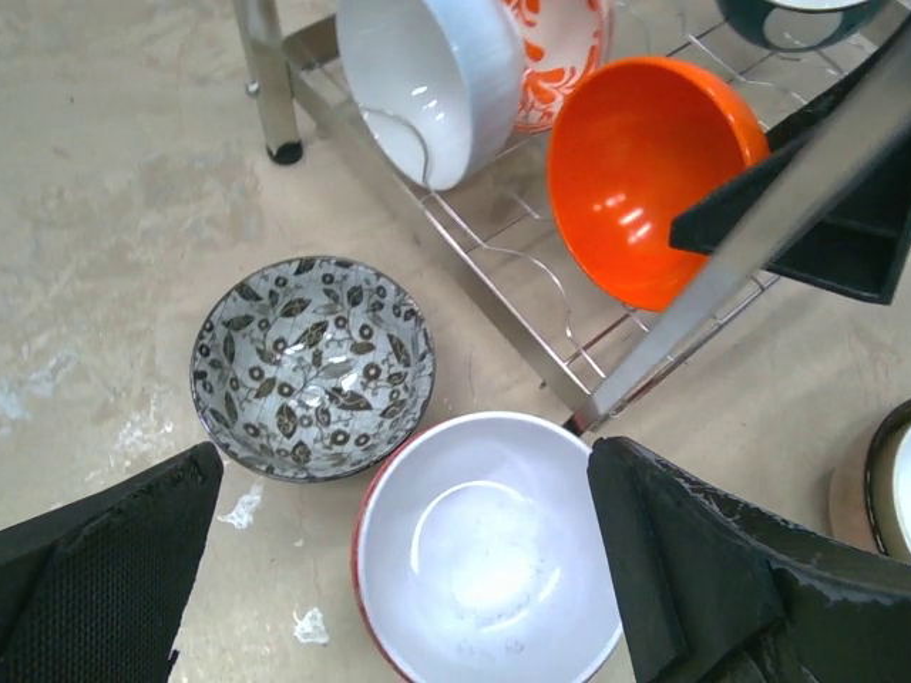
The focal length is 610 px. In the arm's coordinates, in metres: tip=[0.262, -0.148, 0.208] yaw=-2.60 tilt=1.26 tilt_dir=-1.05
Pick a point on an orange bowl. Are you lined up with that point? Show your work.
Orange bowl: pixel (658, 134)
Spot straight below the gripper: (406, 524)
Offset right in the image ≈ 0.109 m
Offset up in the image ≈ 0.167 m
Image right, in the arm's axes = (cos(yaw), sin(yaw)) = (cos(-2.60), sin(-2.60)) = (-0.857, -0.516)
Image up, in the arm's axes = (-sin(yaw), cos(yaw)) = (0.516, -0.857)
Move = offset right × image right + offset up × image up = 0.109 × (-0.857, -0.516) + 0.167 × (0.516, -0.857) = (-0.007, -0.199) m
Target = tip + move = (0.262, -0.148) + (-0.007, -0.199) = (0.255, -0.347) m
Length of the move = √((-0.007)² + (-0.199)²) = 0.199 m
Lined up (within 0.02 m)? 0.199 ≥ 0.02, so no
